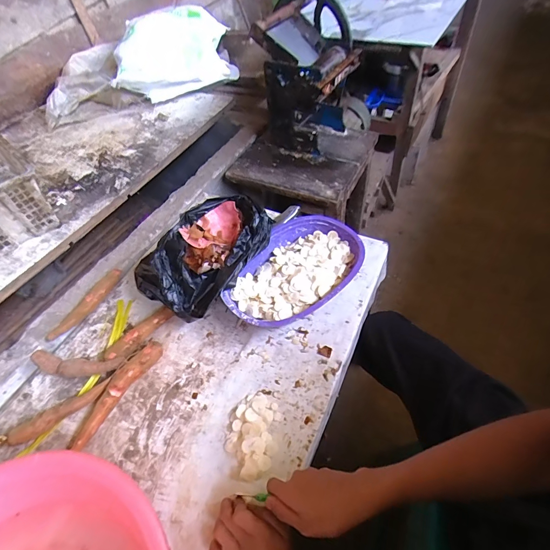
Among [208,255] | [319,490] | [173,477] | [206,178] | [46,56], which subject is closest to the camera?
[319,490]

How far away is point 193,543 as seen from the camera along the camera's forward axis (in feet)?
1.51

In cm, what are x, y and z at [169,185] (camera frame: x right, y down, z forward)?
(-53.2, -45.5, 167.6)

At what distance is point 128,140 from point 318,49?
0.69 m

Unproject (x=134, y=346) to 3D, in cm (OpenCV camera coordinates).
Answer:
(-27.5, 13.9, 64.9)

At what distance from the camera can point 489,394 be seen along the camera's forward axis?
20.44 inches

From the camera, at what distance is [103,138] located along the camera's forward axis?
3.832 ft

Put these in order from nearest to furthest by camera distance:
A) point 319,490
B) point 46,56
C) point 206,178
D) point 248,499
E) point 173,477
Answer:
point 319,490
point 248,499
point 173,477
point 206,178
point 46,56

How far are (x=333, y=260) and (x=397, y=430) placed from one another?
2.202ft

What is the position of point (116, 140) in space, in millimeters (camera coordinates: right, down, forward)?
(-551, -468, 1154)

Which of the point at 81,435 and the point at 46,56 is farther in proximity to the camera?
the point at 46,56

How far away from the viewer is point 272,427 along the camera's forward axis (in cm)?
54.2

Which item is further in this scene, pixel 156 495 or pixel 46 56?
pixel 46 56

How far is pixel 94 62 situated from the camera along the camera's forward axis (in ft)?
5.10

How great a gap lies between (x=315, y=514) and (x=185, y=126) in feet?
3.89

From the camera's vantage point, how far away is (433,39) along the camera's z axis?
82.1cm

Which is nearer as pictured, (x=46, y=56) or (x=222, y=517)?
(x=222, y=517)

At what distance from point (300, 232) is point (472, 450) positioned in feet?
1.71

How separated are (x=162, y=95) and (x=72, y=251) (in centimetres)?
87.9

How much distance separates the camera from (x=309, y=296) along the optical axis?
0.64m

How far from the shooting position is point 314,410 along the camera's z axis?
0.56 m

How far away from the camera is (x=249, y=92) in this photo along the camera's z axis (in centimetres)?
172.5

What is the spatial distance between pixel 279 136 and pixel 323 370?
0.70m
